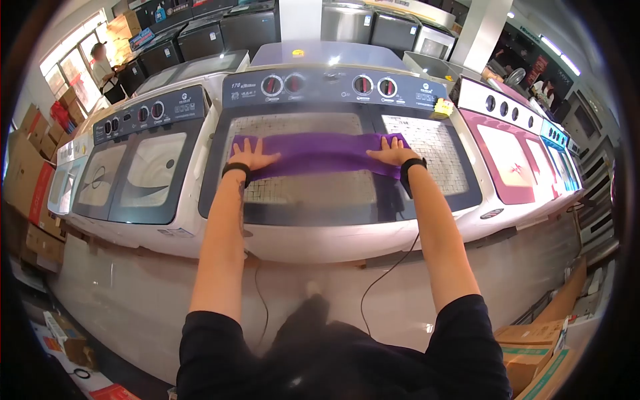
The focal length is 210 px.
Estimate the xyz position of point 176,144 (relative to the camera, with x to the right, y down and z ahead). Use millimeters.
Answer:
(-494, -186, 598)

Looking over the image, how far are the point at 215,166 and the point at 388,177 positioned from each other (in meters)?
0.483

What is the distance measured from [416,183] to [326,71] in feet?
1.630

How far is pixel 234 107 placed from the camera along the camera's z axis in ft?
2.044

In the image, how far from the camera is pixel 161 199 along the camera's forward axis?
19.56 inches

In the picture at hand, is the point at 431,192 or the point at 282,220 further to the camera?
the point at 282,220

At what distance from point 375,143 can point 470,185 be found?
366 millimetres

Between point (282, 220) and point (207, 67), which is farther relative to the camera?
point (207, 67)

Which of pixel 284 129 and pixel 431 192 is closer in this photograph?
pixel 431 192

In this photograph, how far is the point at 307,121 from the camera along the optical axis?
607mm

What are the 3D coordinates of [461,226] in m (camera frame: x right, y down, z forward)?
(0.565, 0.117, 0.632)

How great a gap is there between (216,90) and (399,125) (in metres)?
0.792

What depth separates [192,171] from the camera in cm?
56.8

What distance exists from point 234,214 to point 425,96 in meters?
0.767

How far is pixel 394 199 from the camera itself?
0.523 m

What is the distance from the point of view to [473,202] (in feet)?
1.716

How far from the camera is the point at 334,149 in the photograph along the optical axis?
54.4cm

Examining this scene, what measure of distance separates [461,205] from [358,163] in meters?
0.373

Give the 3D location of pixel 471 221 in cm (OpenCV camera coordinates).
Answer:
(60.0, 9.7, 60.8)

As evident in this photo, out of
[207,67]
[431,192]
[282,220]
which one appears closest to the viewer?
[431,192]

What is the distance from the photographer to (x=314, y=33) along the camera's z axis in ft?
5.188

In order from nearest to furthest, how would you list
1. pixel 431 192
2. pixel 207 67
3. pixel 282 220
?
pixel 431 192 < pixel 282 220 < pixel 207 67

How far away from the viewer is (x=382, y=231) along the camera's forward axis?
2.554 ft
